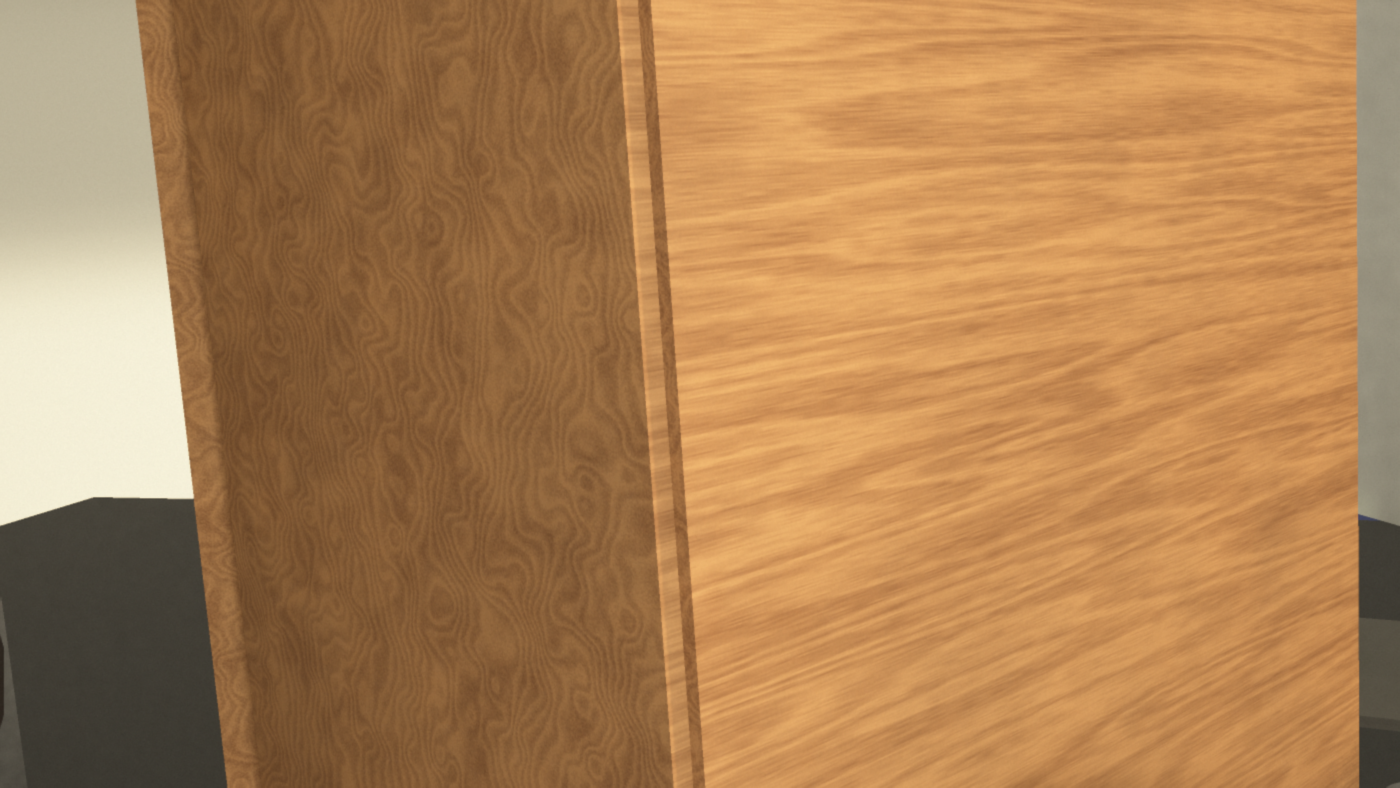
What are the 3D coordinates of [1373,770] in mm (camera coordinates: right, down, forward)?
(1250, 699, 2805)

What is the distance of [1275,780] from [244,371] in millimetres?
317

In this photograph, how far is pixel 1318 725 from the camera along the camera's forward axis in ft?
1.523

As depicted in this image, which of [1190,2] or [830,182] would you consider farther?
[1190,2]

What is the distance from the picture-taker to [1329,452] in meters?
0.458

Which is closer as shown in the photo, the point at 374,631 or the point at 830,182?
the point at 830,182

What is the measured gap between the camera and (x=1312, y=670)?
18.07 inches

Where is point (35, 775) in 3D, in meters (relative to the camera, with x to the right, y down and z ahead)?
(-1.421, 0.816, 3.233)

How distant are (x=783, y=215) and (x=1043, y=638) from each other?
0.133 meters

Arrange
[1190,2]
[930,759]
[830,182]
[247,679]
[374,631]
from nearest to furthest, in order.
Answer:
[830,182]
[930,759]
[374,631]
[1190,2]
[247,679]

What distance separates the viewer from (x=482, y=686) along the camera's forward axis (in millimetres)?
330

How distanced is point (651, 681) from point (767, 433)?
0.171ft

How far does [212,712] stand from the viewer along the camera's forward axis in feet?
11.676

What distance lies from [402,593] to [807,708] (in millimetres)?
102

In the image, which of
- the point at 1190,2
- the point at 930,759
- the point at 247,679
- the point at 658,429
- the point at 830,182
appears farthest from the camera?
the point at 247,679

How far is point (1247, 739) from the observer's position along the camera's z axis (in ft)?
1.422

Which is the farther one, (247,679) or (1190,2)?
(247,679)

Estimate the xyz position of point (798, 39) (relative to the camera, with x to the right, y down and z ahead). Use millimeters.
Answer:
(19, -68, 291)

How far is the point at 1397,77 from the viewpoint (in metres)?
4.331

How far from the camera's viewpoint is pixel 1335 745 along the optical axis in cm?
47.3

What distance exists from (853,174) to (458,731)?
0.152 metres

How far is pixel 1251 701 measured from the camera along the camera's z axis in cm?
43.4

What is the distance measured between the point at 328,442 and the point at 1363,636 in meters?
1.386
